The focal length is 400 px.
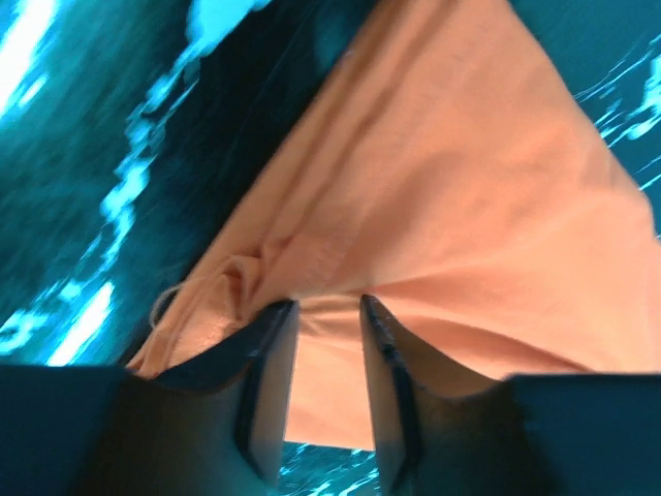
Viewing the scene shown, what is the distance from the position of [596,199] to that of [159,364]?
17.0 cm

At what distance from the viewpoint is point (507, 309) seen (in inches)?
6.89

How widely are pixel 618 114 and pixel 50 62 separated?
0.563 ft

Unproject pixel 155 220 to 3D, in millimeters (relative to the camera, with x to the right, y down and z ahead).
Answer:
(-52, -9, 118)

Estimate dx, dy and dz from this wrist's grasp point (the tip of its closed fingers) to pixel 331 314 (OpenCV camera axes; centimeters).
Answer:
(0.2, 0.5, 0.5)

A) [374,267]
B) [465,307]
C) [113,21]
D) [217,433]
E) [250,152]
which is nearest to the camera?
[217,433]

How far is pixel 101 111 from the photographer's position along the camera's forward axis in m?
0.096

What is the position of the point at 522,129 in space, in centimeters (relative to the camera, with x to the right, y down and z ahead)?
(5.8, -3.7, 12.2)

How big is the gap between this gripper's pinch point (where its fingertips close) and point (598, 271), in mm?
124

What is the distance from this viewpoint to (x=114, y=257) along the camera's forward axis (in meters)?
0.123

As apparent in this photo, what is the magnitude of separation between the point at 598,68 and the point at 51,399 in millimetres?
160

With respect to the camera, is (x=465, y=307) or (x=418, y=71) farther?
(x=465, y=307)

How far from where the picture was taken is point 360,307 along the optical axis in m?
0.135

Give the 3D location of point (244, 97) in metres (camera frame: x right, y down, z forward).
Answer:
(-0.022, -0.039, 0.103)

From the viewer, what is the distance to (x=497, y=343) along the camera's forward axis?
19.1cm

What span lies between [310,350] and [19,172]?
0.387 feet

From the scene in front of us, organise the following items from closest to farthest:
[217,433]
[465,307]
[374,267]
[217,433] → [374,267] → [465,307]

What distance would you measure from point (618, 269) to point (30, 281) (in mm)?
230

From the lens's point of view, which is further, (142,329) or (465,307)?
(465,307)

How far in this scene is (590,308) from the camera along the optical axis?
0.628 feet

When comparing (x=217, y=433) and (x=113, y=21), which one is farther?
(x=113, y=21)

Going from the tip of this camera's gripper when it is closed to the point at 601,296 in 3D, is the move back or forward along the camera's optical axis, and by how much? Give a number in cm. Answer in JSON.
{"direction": "forward", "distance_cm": 4.0}

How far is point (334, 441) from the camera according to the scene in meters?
0.233

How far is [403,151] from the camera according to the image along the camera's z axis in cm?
11.7

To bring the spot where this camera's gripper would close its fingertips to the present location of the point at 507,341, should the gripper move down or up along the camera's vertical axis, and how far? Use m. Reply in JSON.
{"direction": "down", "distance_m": 0.024}

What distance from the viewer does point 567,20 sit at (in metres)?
0.114
